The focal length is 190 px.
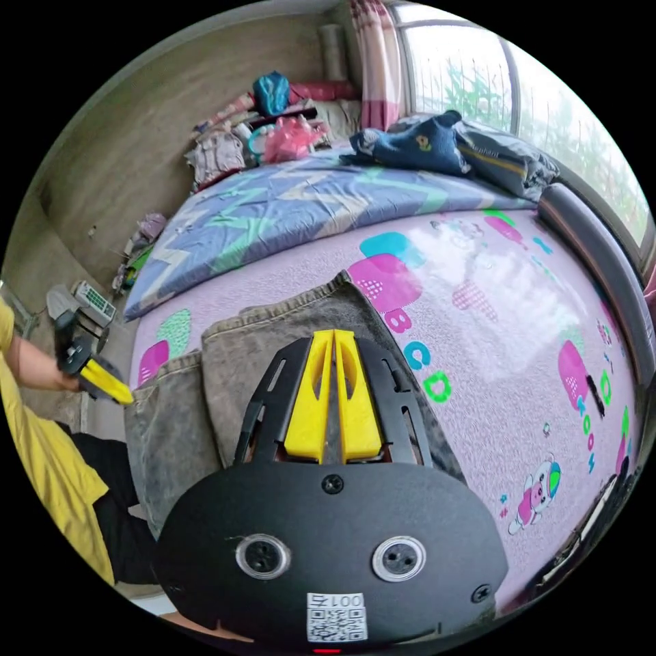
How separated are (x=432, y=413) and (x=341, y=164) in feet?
2.778

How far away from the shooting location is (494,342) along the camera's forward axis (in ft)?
0.738

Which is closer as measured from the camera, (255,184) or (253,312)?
(253,312)

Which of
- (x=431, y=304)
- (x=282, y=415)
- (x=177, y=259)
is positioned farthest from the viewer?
(x=177, y=259)

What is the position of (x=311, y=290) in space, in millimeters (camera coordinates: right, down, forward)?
(-31, -72, 306)

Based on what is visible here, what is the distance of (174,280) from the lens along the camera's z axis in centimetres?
34.8

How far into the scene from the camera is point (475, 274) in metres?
0.291

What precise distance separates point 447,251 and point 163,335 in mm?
624

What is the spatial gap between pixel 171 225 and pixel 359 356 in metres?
0.943

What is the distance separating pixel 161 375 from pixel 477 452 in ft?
1.526

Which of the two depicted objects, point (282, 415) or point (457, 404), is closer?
point (282, 415)

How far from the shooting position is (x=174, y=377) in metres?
0.245

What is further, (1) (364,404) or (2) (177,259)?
(2) (177,259)

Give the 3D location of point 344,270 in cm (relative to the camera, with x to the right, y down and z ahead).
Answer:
(2.4, -10.7, 30.9)

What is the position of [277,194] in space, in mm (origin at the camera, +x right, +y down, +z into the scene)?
(-159, -419, 475)

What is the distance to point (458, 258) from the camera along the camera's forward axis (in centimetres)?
31.5

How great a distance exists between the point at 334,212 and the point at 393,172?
0.357 metres

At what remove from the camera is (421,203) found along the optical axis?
1.230 ft

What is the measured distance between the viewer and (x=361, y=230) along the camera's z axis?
1.262ft

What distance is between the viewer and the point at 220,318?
1.040 ft

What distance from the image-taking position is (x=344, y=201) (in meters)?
0.384

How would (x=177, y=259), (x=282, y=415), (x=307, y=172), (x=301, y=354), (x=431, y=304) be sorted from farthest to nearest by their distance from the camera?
(x=307, y=172) → (x=177, y=259) → (x=431, y=304) → (x=301, y=354) → (x=282, y=415)

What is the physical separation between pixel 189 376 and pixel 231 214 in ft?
1.514
